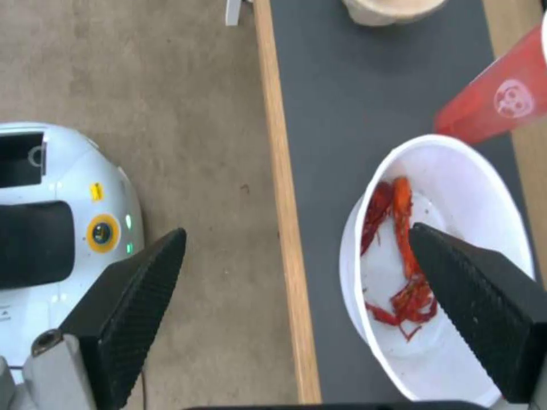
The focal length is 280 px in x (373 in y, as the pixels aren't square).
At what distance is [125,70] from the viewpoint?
1100 millimetres

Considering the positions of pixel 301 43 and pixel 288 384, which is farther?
pixel 288 384

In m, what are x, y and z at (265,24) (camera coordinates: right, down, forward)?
(-0.013, -0.202, 0.407)

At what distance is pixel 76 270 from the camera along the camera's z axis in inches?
30.15

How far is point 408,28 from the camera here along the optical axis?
1.495 ft

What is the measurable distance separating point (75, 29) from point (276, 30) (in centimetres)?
109.0

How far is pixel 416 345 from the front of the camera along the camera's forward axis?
382 mm

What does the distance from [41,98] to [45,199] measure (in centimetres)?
46.2

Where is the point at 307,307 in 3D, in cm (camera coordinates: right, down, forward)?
(4.4, 10.2, 36.9)

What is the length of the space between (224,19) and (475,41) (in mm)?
990

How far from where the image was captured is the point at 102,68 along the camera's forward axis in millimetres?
1085

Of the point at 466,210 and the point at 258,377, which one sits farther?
the point at 258,377

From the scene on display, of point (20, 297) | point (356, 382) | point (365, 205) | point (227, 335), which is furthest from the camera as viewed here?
point (227, 335)

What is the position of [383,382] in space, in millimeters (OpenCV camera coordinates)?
(148, 181, 376)

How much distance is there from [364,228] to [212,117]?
0.90 metres

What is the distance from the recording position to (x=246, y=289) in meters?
1.09

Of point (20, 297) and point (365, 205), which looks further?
point (20, 297)

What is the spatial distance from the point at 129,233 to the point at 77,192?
16.3cm

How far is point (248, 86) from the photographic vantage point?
3.862 feet

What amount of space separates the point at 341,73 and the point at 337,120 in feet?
0.19

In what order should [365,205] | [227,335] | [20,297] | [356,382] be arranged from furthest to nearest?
1. [227,335]
2. [20,297]
3. [356,382]
4. [365,205]

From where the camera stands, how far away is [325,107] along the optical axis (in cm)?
40.9

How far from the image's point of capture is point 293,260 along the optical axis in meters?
0.37
